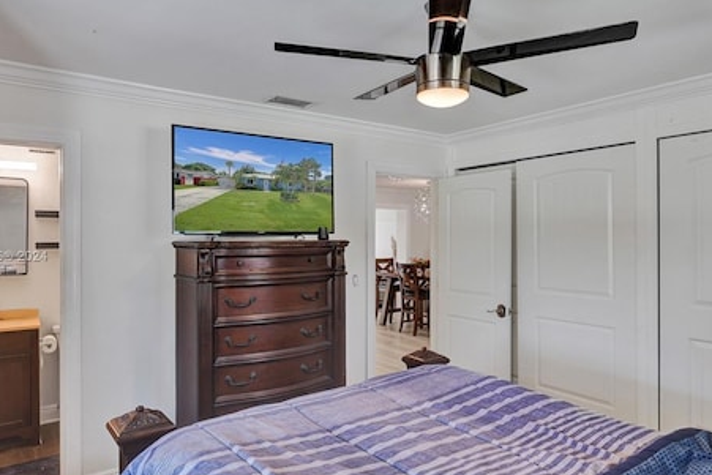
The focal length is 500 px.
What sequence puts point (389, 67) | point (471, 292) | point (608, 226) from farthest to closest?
point (471, 292)
point (608, 226)
point (389, 67)

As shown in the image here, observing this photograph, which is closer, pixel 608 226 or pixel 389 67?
pixel 389 67

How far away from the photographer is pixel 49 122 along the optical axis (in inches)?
104

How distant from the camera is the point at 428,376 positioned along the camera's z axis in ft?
6.85

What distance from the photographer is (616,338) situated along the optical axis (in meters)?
3.22

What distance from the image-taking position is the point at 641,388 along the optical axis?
308 centimetres

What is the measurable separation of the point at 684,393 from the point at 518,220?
5.08 ft

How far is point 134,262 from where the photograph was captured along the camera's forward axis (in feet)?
9.43

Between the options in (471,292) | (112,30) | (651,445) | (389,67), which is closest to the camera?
(651,445)

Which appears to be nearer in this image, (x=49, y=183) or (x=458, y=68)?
(x=458, y=68)

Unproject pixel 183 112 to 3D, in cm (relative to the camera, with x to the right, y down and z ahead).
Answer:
(-105, -76, 308)

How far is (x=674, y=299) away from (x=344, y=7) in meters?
2.51

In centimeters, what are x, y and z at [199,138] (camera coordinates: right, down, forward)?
(-96, -60, 307)

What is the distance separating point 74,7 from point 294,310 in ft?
5.64

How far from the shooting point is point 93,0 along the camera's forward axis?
189 centimetres

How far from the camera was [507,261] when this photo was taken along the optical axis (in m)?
3.79

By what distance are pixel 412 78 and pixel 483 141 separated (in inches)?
98.0

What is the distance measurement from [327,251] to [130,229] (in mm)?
1143

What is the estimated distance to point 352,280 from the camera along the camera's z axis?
377cm

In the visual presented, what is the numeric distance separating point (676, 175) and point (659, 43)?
3.13 feet

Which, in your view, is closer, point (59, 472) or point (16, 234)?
point (59, 472)

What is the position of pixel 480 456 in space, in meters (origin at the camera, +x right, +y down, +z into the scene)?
(0.35, 0.62, 1.40)

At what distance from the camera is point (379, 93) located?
78.9 inches
